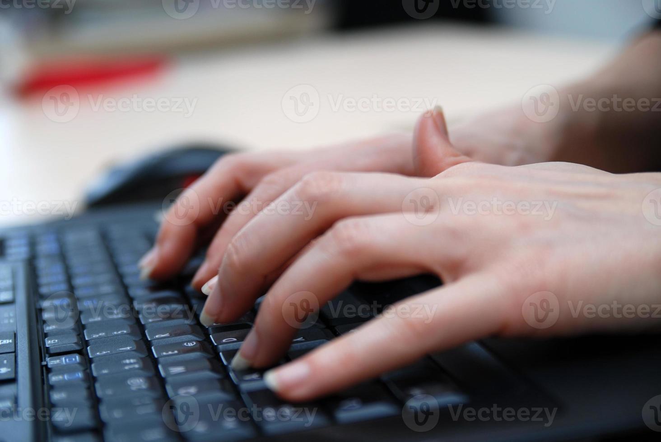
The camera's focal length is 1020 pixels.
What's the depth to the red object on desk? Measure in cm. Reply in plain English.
I'd estimate 67.6 cm.
